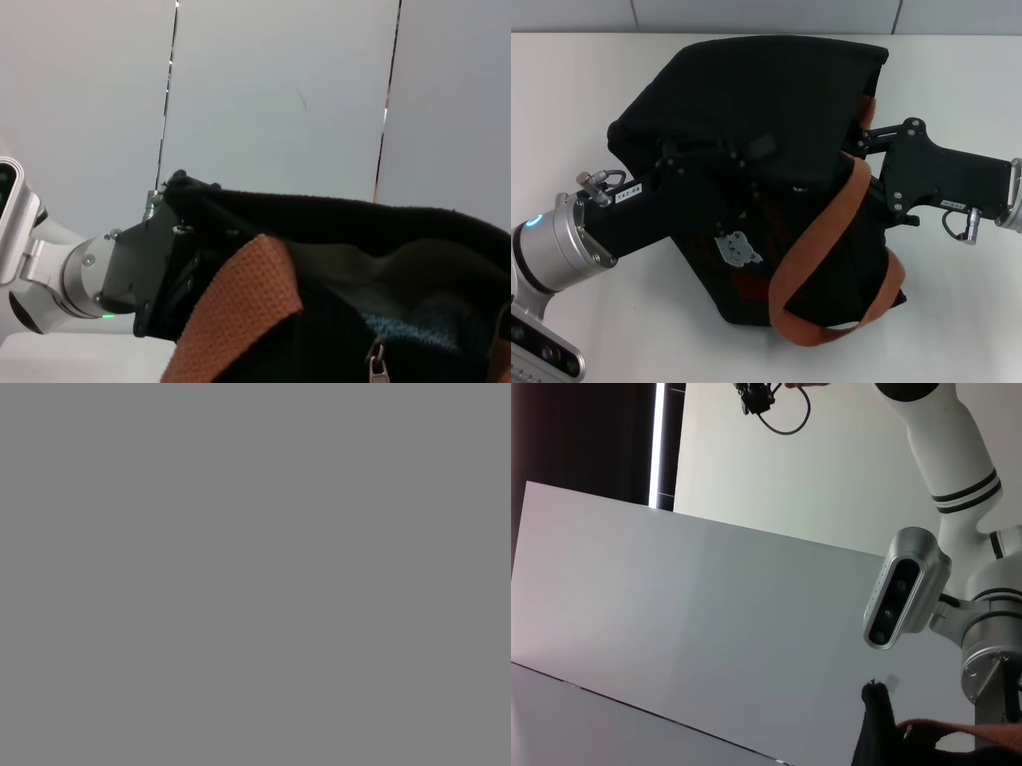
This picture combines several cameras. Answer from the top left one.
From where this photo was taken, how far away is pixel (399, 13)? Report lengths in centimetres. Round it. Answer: 87cm
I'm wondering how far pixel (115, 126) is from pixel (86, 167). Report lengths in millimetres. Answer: 78mm
